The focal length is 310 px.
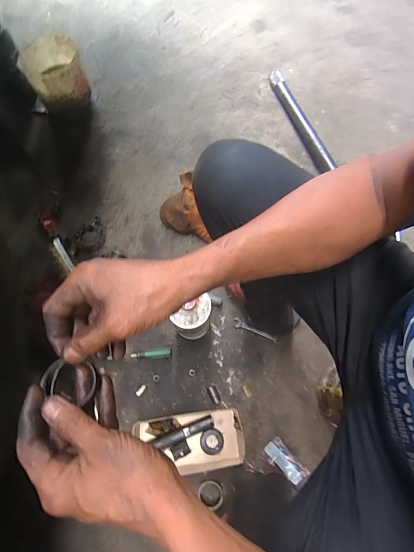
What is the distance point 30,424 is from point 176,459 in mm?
498

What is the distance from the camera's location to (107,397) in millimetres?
295

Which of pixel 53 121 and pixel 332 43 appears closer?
pixel 53 121

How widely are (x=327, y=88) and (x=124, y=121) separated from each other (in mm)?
661

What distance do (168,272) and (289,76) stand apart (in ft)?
3.308

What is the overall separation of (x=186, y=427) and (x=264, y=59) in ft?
3.775

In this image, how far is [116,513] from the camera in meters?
0.222

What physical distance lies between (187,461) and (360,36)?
4.555 feet

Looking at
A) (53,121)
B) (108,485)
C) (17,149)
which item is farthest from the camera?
(53,121)

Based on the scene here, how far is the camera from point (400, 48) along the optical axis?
41.34 inches

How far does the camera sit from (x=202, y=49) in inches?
40.47

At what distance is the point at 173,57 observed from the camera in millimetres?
1028

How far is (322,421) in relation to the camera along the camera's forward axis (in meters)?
0.697

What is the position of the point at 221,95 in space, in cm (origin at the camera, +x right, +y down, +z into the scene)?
(4.7, -57.6, 98.7)

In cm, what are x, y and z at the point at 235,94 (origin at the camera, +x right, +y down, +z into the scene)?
(9.1, -58.0, 98.8)

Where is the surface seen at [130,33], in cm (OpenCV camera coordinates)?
(-26.2, -82.7, 105.3)

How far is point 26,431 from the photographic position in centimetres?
24.7

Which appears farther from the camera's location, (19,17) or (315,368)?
(19,17)

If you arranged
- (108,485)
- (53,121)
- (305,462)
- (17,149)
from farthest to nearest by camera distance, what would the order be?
(53,121), (305,462), (17,149), (108,485)

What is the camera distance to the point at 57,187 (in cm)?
88.0

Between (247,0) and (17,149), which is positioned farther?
(247,0)

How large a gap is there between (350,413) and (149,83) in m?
1.068

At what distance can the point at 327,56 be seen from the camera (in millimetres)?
1024
